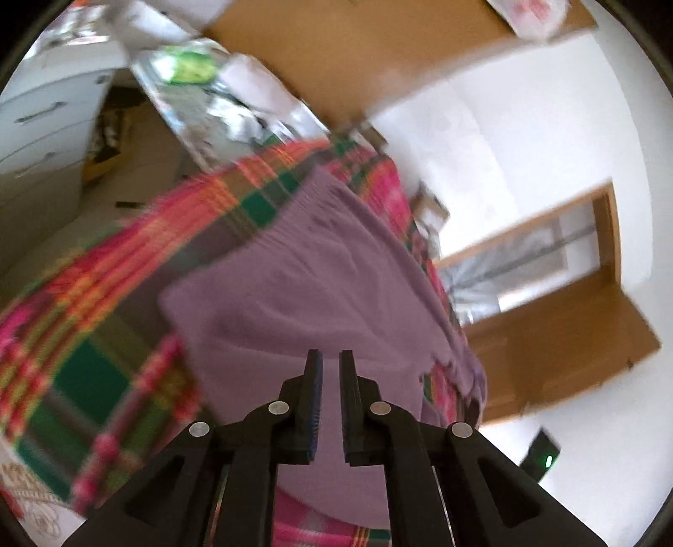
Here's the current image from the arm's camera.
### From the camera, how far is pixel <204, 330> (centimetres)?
13.4

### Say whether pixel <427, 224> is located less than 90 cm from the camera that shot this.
no

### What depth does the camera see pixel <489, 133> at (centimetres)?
103.9

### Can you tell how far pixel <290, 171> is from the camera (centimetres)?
28.6

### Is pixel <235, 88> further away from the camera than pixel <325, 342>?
yes

